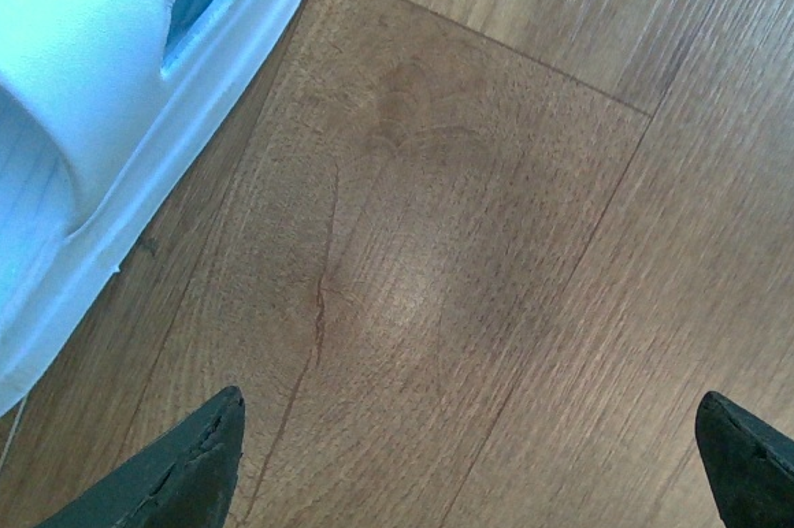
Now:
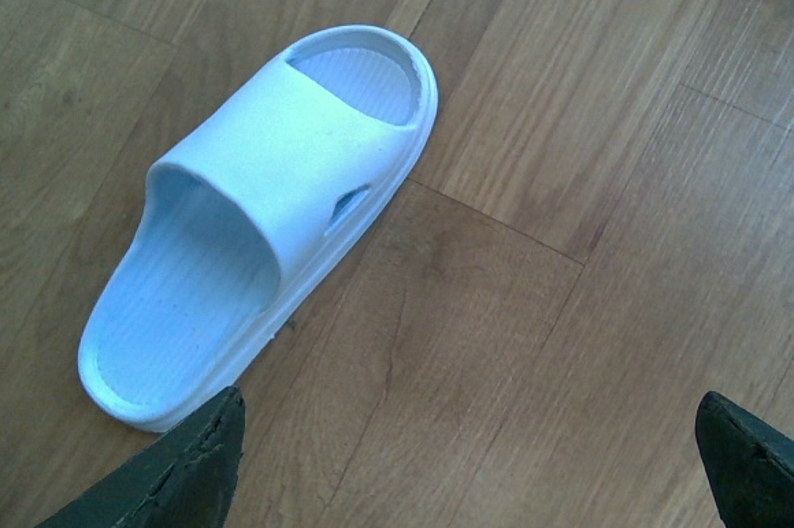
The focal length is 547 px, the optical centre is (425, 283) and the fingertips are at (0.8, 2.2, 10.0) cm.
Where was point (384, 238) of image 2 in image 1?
[293, 84]
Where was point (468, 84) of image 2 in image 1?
out of view
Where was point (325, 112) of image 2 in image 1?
out of view
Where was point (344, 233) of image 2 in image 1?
[210, 74]
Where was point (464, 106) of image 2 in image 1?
out of view
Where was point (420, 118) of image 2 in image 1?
out of view
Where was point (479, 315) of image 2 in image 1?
[468, 214]
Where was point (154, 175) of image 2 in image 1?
out of view
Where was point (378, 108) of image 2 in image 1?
out of view
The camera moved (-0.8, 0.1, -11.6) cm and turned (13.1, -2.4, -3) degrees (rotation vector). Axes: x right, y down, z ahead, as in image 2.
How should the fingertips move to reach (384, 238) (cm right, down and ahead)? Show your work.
In image 1: (293, 84)
Lens distortion: small
Corrected for the turn = (293, 84) rotated by (-13.1, 2.4, 3) degrees = (330, 212)
Parallax in x = 330 − 384 = -54 px
Pixels from centre = 330 − 425 = -95 px
Depth = (focal length × move right − pixels from centre × move ahead) ÷ parallax = (547 × (-0.8) − (-95) × (-11.6)) ÷ (-54) = (-437.6 − 1102) ÷ (-54) = -1539.6 ÷ (-54) = 28.5 cm
Right of the camera = (x − centre x) × depth ÷ focal length = (384 − 425) × 28.5 ÷ 547 = -2.1 cm
Down from the camera = (y − centre y) × depth ÷ focal length = (238 − 283) × 28.5 ÷ 547 = -2.3 cm
Offset = (right, down, depth) − fingertips = (-2.1, -2.3, 28.5) − (0.8, 2.2, 10.0) = (-2.9, -4.5, 18.5) cm
Is that point where the fingertips would close? no
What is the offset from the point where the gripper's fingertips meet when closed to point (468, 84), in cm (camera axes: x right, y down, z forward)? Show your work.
In image 1: out of view, so can't triangulate
Depth ≈ 29.0 cm
Right of the camera ≈ 2.3 cm
Down from the camera ≈ -10.7 cm
Offset = (right, down, depth) − fingertips = (2.3, -10.7, 29.0) − (0.8, 2.2, 10.0) = (1.5, -12.9, 19.0) cm
Is that point where the fingertips would close? no
